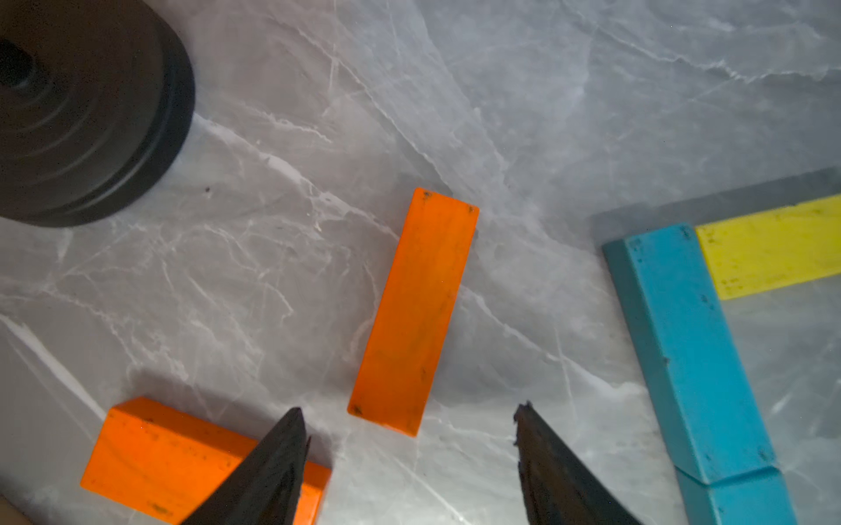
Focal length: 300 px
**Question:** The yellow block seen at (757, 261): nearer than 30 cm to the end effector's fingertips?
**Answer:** yes

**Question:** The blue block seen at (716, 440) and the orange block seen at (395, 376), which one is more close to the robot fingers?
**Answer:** The nearer one: the orange block.

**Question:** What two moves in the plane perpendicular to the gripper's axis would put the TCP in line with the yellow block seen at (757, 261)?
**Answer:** Move the gripper 13.9 cm to the right and 3.3 cm up.

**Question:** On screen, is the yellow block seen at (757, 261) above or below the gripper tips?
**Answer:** The yellow block seen at (757, 261) appears above the gripper tips in the photo.

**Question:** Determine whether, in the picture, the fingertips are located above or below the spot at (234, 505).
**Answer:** The fingertips appear above the spot at (234, 505) in the picture.

